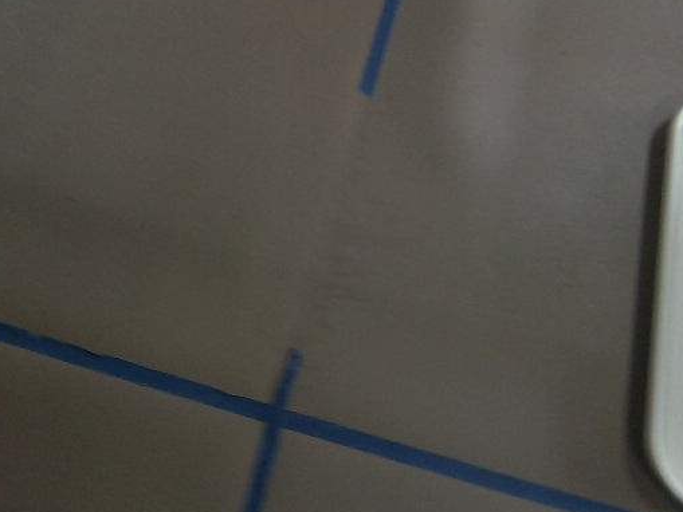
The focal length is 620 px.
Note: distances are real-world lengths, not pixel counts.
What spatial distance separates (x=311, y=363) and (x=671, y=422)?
8.16 inches

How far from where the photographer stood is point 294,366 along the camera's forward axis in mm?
344

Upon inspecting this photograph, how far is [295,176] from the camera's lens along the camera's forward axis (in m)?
0.378

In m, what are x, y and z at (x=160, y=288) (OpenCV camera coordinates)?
(-0.102, 0.018, 0.348)

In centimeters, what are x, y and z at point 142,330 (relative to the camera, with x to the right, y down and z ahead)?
(-10.9, 4.1, 34.1)

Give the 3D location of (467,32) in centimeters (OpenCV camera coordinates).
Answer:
(8.4, -14.9, 42.2)

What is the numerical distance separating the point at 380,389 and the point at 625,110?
9.77 inches

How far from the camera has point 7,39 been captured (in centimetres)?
38.2

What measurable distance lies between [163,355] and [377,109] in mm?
200

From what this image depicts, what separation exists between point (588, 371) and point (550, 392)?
0.086ft

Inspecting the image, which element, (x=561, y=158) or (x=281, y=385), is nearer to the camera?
(x=281, y=385)

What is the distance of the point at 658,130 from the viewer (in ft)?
1.364

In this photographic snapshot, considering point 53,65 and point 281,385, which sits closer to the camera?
point 281,385

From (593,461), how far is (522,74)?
0.806 ft

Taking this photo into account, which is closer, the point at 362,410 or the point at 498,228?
the point at 362,410

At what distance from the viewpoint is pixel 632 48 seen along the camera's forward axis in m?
0.433

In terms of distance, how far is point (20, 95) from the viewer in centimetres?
37.2

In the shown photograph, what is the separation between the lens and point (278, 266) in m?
0.360

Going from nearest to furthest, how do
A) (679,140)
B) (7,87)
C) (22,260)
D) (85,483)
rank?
(85,483)
(22,260)
(7,87)
(679,140)

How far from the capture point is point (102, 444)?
321 millimetres

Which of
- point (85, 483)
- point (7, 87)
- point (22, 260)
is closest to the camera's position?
point (85, 483)

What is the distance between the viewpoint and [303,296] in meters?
0.356

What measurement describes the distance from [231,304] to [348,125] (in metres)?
0.134
